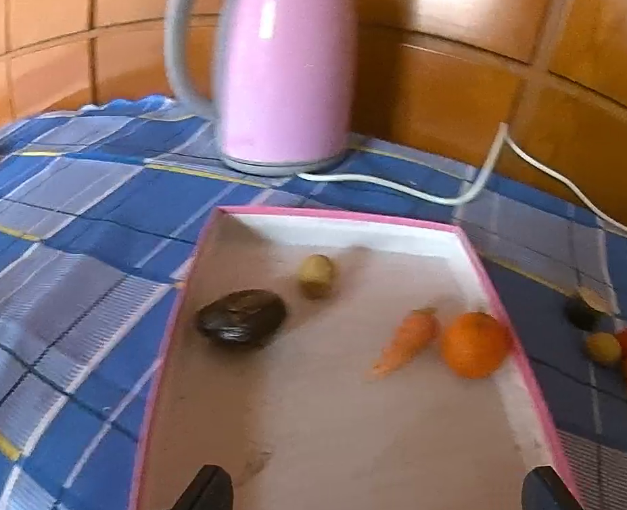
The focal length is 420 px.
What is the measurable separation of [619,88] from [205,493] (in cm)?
58.3

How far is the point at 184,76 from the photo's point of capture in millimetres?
386

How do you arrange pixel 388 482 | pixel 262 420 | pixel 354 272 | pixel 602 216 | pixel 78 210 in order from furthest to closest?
1. pixel 602 216
2. pixel 78 210
3. pixel 354 272
4. pixel 262 420
5. pixel 388 482

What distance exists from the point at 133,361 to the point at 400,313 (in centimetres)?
17.2

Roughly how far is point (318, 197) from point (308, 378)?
0.711 ft

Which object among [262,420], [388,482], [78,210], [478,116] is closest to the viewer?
[388,482]

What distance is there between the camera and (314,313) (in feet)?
0.859

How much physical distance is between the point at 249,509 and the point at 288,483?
0.073 feet

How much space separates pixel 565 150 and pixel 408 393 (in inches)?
17.34

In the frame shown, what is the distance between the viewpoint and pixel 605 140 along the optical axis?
1.434ft

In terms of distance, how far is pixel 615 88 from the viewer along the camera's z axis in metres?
0.399

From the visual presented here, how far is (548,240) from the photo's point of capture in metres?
0.396

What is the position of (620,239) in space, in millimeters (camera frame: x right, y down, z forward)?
(361, -40, 401)

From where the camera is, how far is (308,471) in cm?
17.4

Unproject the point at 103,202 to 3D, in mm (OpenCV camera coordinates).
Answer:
(-218, -65, 393)

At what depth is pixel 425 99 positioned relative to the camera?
1.724ft

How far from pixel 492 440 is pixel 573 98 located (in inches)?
18.20

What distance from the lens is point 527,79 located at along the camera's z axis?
457mm

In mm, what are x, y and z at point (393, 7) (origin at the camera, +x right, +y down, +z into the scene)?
(88, -338, 478)

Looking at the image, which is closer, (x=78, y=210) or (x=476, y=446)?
(x=476, y=446)

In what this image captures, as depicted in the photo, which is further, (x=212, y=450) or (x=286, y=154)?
(x=286, y=154)

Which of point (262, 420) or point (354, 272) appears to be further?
point (354, 272)

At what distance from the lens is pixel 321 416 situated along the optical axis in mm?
200
